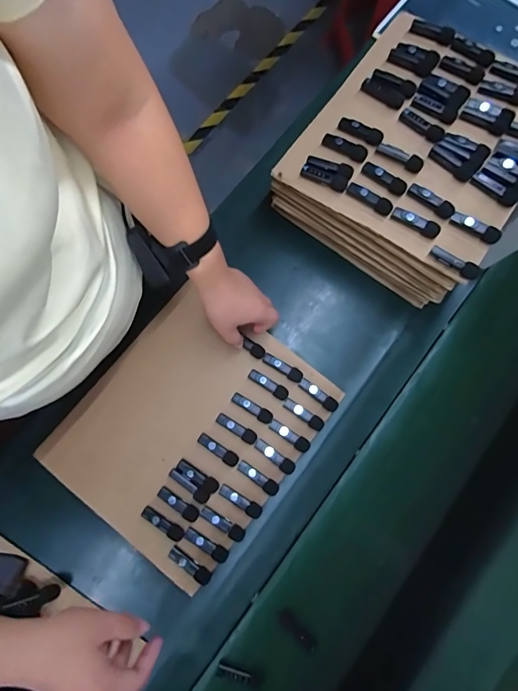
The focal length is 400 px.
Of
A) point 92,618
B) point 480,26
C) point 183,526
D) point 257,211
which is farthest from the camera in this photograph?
point 480,26

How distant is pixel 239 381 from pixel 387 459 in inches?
9.86

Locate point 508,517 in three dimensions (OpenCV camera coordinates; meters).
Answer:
(0.448, 0.309, 0.715)

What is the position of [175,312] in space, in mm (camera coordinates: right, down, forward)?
(-124, -50, 592)

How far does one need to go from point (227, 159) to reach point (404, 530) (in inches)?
52.79

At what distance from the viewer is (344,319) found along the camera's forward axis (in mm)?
640

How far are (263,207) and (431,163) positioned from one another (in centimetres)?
25.4

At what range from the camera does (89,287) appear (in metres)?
0.358

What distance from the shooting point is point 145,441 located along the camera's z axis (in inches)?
22.74

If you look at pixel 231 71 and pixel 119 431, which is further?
pixel 231 71

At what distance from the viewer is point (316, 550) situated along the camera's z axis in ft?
1.825

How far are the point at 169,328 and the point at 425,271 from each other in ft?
1.206

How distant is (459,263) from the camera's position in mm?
495

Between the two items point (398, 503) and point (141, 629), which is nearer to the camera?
point (141, 629)

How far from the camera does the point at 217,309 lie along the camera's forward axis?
506 mm

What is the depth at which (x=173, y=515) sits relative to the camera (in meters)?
0.551

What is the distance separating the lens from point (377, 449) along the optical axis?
60.1cm

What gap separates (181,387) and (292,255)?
28.5cm

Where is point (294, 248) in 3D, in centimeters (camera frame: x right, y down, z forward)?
(6.0, -16.3, 66.7)

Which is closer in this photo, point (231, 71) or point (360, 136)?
point (360, 136)

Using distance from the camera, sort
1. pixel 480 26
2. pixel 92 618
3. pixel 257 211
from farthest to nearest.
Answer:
pixel 480 26 > pixel 257 211 > pixel 92 618

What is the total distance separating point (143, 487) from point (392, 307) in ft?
1.521

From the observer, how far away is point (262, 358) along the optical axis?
59.9cm
